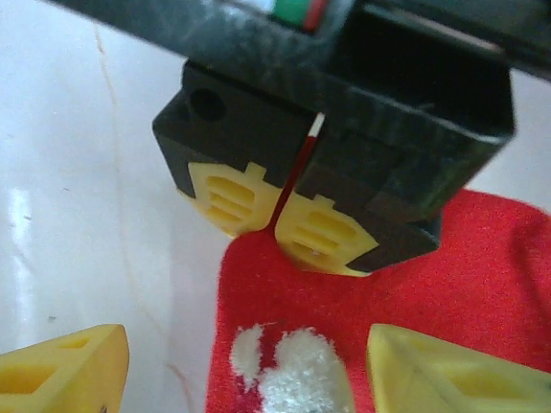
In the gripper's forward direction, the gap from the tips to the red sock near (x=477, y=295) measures 2.8 centimetres.
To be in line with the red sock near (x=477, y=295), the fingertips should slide 7.5 centimetres to the right.
